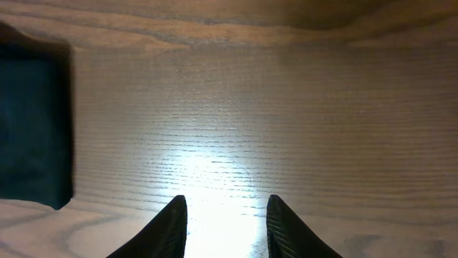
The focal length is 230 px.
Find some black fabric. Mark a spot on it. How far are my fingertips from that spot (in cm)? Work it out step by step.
Where the fingertips would meet: at (226, 213), depth ≈ 9.5 cm
Black fabric: at (36, 119), depth ≈ 23.3 cm
Ahead = object depth − fingertip depth = 23.3 − 9.5 = 13.8 cm
Right of the fingertips ≈ -19.4 cm
Down from the fingertips ≈ -4.4 cm
Total distance = √(ahead² + right² + down²) = √(13.8² + (-19.4)² + (-4.4)²) = 24.2 cm
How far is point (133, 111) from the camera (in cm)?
23.2
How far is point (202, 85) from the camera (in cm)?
21.8
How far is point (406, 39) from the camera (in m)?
0.191
